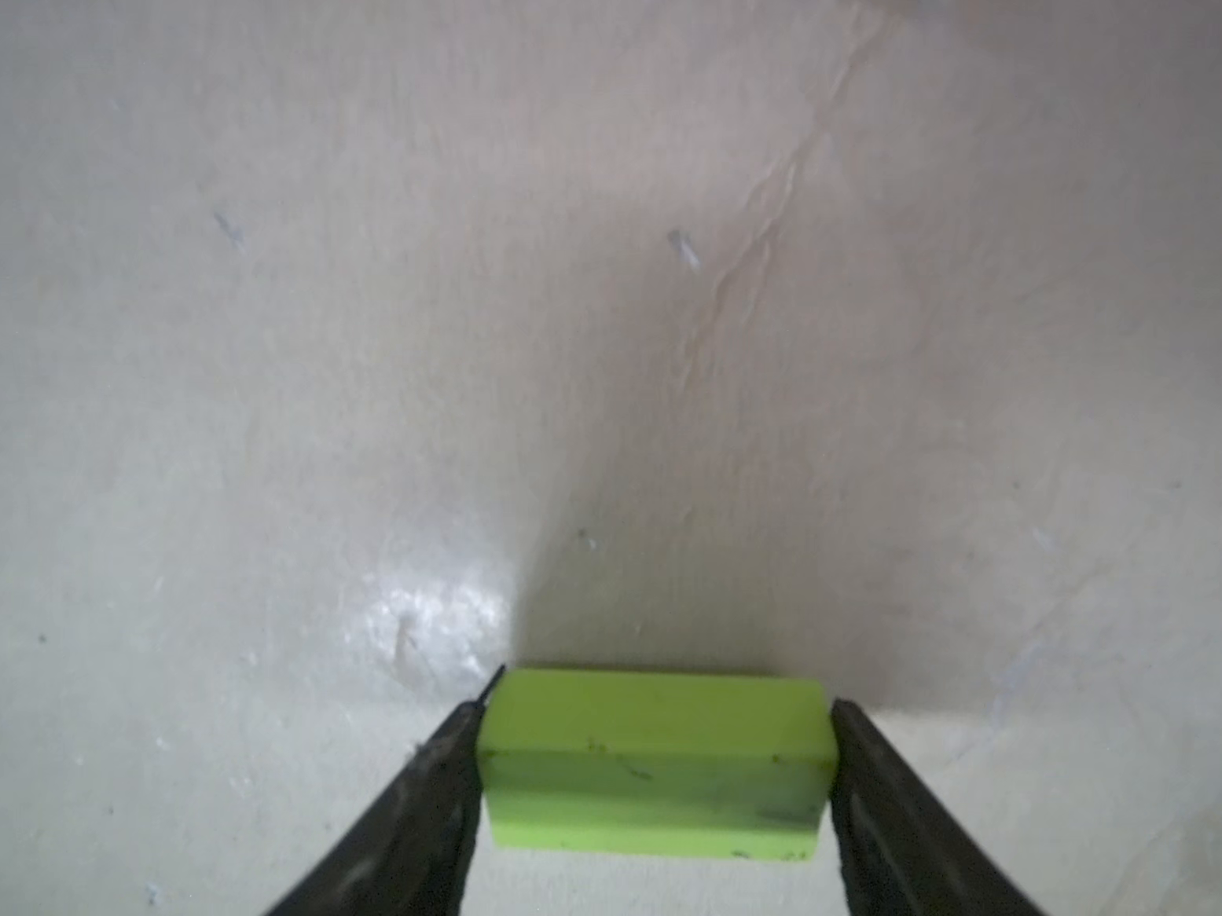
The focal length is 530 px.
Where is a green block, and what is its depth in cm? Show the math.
Position in the image: (627, 763)
Edges: (478, 756), (833, 772)
Size in the image = sqrt((833 - 478)^2 + (772 - 756)^2) = 355 px
Actual size: about 5.8 cm
Distance = focal length * actual size / size in the image = 530 * 5.8 / 355 = 8.7 cm
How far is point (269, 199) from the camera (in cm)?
8.9
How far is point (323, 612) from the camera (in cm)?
10.6
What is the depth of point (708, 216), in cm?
9.1
